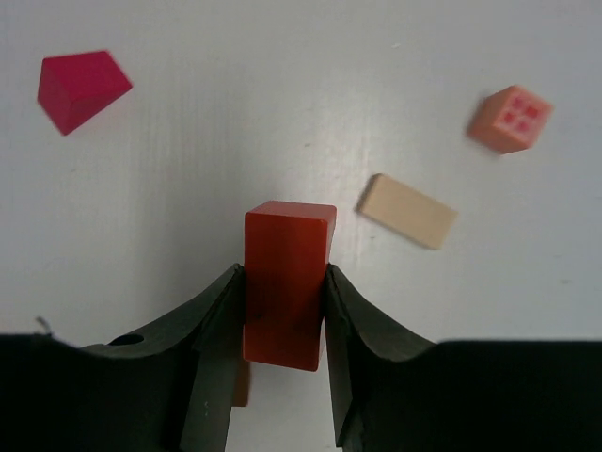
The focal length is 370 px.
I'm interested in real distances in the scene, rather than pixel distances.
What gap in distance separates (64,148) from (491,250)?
11.93 inches

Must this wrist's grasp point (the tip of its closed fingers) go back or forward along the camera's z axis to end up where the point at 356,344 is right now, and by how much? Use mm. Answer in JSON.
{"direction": "back", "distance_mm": 75}

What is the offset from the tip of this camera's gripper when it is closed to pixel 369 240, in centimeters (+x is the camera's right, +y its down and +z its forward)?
(5.4, -1.0, 10.8)

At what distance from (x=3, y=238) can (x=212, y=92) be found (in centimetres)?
17.3

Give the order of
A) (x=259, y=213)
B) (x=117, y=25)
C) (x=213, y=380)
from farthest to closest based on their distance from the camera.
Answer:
(x=117, y=25), (x=259, y=213), (x=213, y=380)

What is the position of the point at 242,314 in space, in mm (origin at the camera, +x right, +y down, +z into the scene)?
(-21, 29, 131)

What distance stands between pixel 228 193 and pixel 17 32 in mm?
170

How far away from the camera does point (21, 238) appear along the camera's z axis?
0.815 feet

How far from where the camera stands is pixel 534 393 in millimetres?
31

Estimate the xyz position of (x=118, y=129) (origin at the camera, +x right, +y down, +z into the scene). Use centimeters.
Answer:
(-12.3, -6.9, 24.5)

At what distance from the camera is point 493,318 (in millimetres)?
266

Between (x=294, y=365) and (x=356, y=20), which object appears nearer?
(x=294, y=365)

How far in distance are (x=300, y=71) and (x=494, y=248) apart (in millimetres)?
183

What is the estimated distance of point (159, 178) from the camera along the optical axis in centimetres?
24.9

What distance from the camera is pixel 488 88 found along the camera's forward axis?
251 mm

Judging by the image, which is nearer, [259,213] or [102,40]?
[259,213]

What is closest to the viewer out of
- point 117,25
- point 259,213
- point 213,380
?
point 213,380

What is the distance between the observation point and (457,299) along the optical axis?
264 mm

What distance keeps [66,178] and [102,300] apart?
0.285 ft

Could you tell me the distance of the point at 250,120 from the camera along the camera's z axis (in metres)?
0.248

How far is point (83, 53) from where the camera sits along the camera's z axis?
22.8 centimetres

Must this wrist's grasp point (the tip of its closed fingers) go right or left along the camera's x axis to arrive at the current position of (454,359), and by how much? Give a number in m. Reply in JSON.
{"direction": "right", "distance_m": 0.020}

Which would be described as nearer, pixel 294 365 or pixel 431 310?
pixel 294 365

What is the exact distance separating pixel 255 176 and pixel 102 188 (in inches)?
4.11

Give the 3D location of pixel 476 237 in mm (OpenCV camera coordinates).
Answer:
(124, 4, 260)

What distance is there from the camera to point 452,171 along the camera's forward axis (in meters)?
0.255

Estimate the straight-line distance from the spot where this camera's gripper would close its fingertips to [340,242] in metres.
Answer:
0.113
